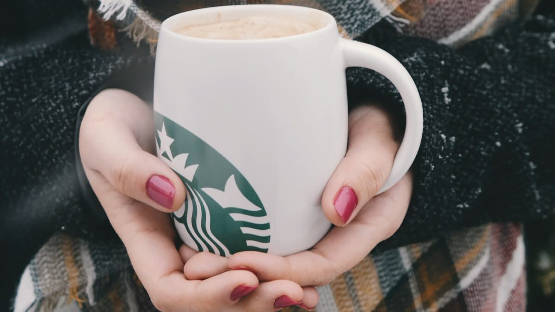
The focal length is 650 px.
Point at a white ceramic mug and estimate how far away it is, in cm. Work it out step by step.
Location: (262, 126)
Endpoints: (200, 248), (320, 11)
Apparent span = √((320 - 200)² + (248 - 11)²) = 266 px
True span ≈ 11.4 cm
Depth = focal length × true span / apparent span = 650 × 11.4 / 266 = 27.9 cm
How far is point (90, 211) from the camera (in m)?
0.367
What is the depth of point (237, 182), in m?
0.280
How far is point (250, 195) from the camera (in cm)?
28.3
